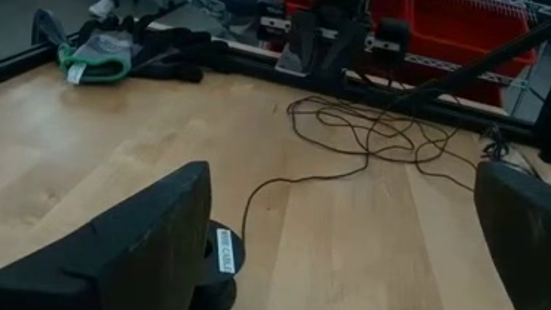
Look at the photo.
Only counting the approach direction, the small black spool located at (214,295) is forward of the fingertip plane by 13.6cm.
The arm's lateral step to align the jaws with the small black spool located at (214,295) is 6.5cm left.
